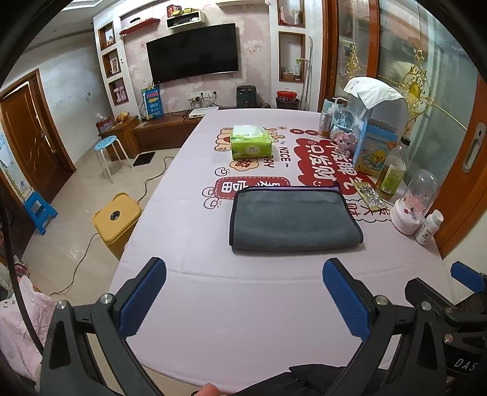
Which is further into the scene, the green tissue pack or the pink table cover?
the green tissue pack
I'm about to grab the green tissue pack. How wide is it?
13.7 cm
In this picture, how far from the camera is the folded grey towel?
41.7 cm
